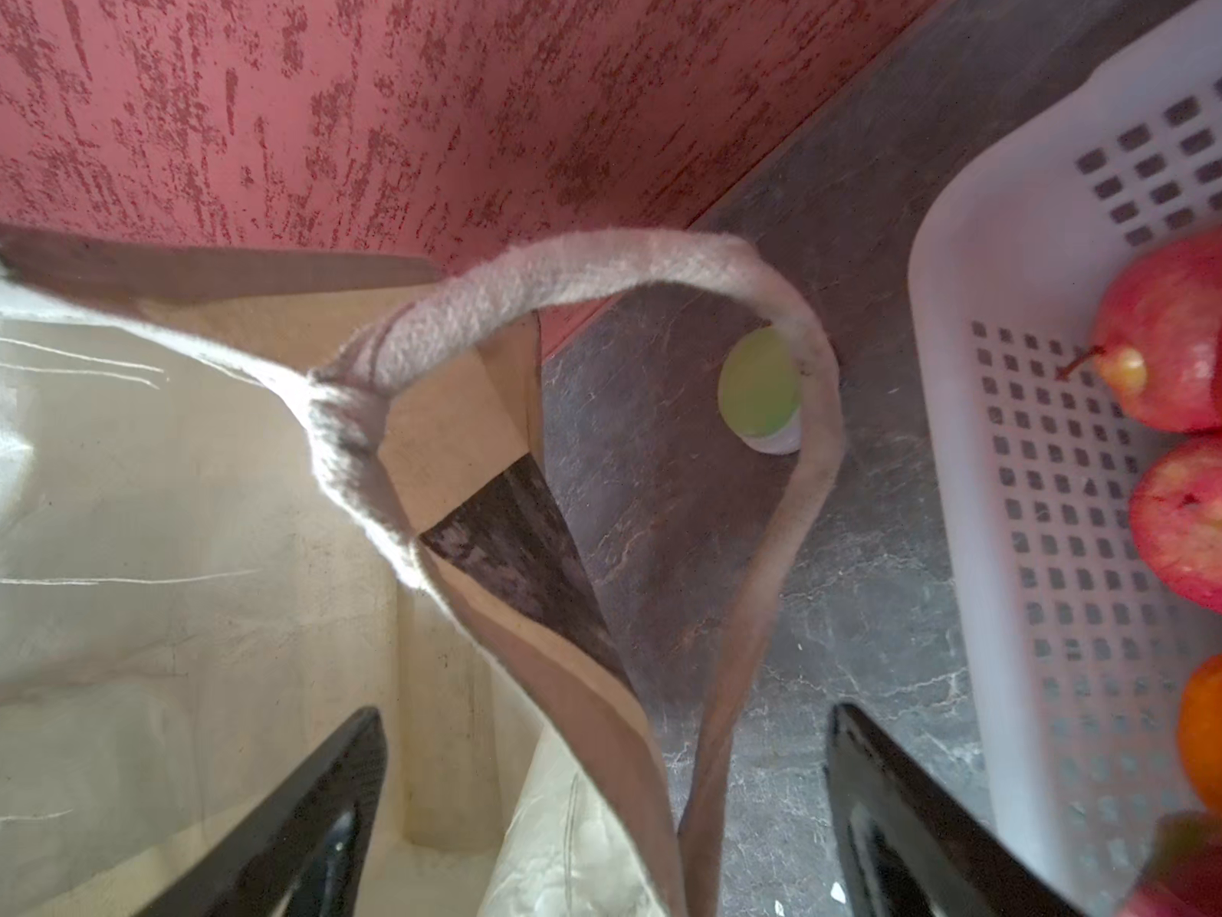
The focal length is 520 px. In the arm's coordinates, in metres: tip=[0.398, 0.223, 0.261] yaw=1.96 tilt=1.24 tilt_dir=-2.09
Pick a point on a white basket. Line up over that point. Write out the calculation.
White basket: pixel (1197, 136)
Where the gripper would land: (717, 727)
Offset right in the picture ~ 0.086 m
Offset up in the picture ~ 0.152 m
Picture right, in the arm's axes = (cos(yaw), sin(yaw)) = (cos(1.96), sin(1.96)) = (-0.379, 0.925)
Picture up, in the arm's axes = (-sin(yaw), cos(yaw)) = (-0.925, -0.379)
Move = offset right * picture right + offset up * picture up = 0.086 * (-0.379, 0.925) + 0.152 * (-0.925, -0.379) = (-0.173, 0.022) m
Goal = tip + move = (0.398, 0.223) + (-0.173, 0.022) = (0.225, 0.245) m
Distance to move = sqrt((-0.173)**2 + 0.022**2) = 0.174 m
Already lined up (within 0.02 m)? 0.174 >= 0.02, so no
